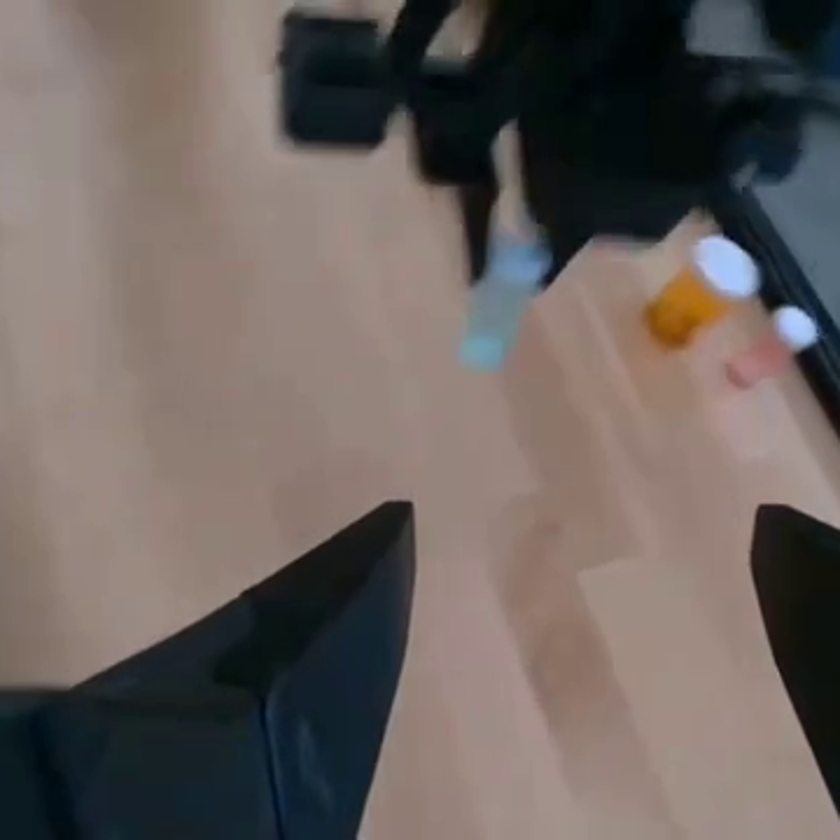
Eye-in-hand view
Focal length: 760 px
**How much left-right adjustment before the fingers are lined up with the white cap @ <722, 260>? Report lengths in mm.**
right: 114 mm

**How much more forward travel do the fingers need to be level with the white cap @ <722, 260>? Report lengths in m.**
approximately 0.381 m

